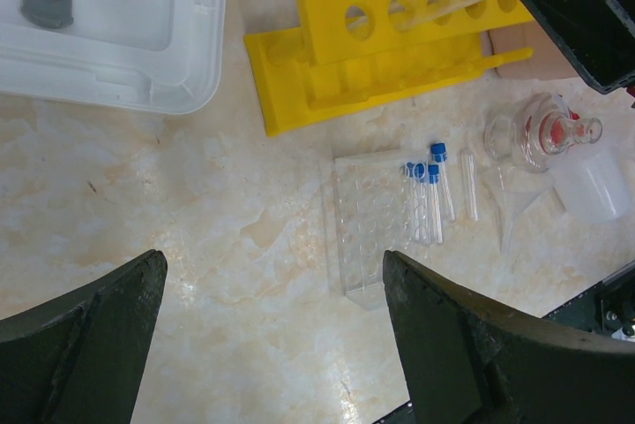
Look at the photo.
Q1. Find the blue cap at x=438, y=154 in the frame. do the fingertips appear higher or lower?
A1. lower

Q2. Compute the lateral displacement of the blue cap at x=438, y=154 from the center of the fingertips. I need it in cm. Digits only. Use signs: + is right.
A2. 16.2

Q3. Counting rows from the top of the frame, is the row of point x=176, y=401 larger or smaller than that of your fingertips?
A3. larger

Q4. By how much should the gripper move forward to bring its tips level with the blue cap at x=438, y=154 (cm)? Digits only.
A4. 20.2

